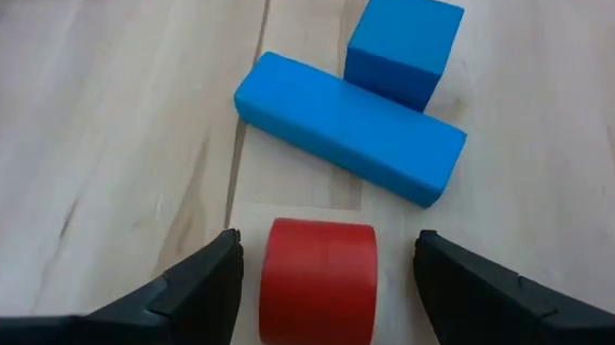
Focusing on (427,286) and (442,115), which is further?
(442,115)

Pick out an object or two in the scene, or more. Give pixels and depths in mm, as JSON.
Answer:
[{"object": "red cylinder block", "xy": [317, 284], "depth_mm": 87}]

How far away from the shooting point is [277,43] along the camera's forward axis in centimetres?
14.7

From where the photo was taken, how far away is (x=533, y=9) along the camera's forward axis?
0.500 ft

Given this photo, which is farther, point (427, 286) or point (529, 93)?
point (529, 93)

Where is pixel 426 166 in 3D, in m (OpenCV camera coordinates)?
(0.036, -0.002, 0.106)

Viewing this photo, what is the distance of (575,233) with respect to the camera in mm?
113

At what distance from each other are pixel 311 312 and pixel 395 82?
0.07m

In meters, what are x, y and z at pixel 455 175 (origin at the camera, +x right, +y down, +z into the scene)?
(0.051, 0.001, 0.121)

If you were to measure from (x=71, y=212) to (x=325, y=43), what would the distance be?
0.12 m

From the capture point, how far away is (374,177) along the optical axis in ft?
0.38

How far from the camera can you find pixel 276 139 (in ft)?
0.42

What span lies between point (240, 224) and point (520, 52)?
0.425ft

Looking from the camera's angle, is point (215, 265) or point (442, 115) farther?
point (442, 115)

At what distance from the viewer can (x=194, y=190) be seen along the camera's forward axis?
0.12 m

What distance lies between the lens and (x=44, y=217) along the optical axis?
11.7 centimetres

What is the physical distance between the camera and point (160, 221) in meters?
0.12
